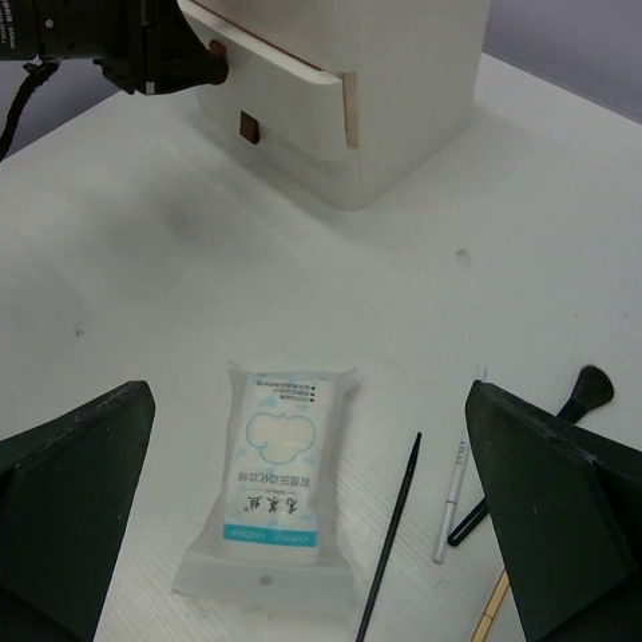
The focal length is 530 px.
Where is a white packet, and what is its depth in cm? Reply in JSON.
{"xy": [270, 482], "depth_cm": 34.6}
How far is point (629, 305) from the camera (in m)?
0.432
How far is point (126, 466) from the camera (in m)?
0.129
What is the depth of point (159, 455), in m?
0.408
